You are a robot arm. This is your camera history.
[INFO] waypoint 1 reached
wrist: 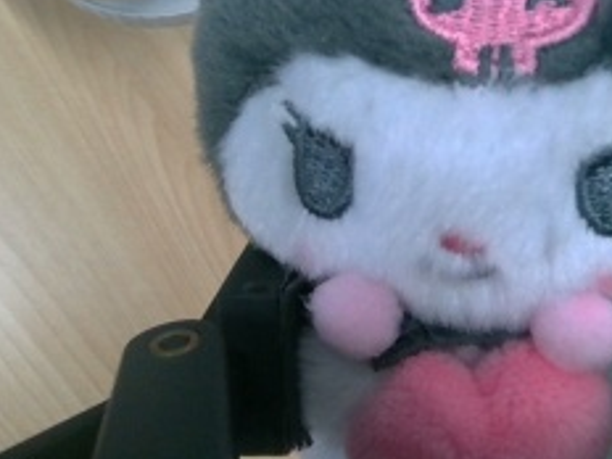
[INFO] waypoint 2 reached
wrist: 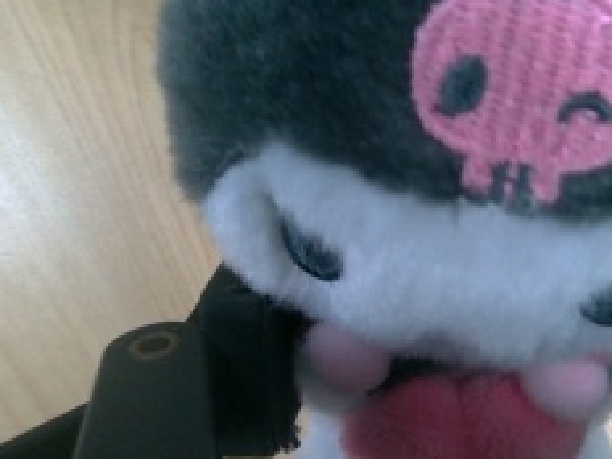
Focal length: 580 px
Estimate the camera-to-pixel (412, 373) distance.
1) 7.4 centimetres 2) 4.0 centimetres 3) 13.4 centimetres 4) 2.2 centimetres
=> 1)
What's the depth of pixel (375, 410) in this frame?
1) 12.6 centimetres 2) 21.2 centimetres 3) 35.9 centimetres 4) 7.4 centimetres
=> 4)
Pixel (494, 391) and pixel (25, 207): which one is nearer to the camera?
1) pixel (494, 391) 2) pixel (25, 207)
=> 1)
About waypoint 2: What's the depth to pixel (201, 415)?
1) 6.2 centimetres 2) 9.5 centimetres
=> 1)
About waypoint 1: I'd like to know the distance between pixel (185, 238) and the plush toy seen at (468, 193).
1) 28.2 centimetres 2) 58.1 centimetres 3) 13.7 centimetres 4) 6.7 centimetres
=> 1)
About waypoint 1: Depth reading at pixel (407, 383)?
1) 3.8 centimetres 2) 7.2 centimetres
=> 2)
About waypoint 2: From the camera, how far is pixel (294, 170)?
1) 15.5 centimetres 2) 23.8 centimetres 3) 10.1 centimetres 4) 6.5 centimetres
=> 4)
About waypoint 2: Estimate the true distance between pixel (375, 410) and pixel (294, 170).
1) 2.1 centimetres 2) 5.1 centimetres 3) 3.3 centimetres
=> 3)
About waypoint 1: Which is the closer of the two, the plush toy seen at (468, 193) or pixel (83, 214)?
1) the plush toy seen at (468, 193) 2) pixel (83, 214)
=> 1)
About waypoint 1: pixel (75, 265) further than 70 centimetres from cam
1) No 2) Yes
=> 1)
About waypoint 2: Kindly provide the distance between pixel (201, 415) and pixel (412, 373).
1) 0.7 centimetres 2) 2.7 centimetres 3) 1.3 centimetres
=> 2)
